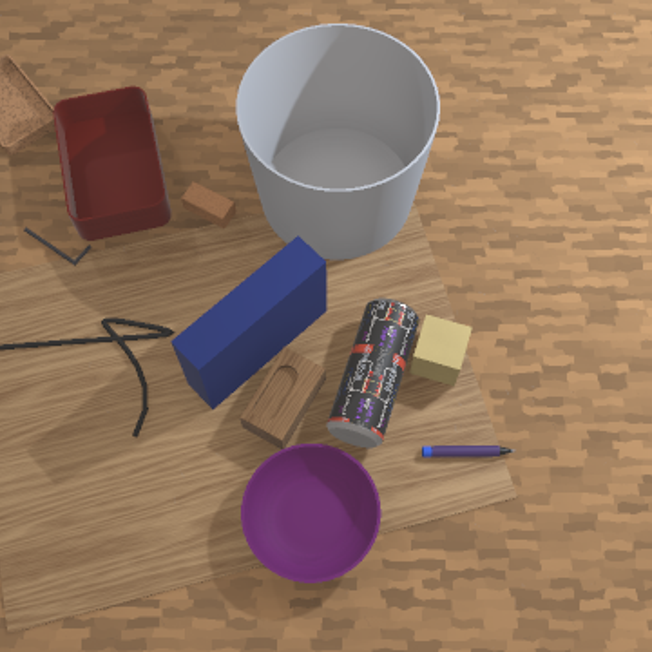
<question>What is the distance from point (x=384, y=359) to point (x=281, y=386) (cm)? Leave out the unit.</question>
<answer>10.0</answer>
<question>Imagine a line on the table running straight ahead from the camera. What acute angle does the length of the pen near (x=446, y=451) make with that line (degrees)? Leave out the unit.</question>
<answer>90</answer>
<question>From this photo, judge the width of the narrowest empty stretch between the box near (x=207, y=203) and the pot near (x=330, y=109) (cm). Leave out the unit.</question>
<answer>2.6</answer>
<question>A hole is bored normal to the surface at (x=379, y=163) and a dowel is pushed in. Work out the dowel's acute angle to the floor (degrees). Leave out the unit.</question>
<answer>90</answer>
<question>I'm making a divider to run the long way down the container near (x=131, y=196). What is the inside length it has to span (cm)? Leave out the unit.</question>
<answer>14.6</answer>
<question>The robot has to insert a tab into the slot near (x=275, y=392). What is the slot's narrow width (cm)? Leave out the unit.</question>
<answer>2.2</answer>
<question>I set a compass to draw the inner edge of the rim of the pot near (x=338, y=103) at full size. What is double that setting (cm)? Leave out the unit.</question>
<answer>17.9</answer>
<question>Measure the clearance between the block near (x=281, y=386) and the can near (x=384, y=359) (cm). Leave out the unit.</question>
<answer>1.7</answer>
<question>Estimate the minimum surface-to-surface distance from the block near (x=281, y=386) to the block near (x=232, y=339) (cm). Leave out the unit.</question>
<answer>0.9</answer>
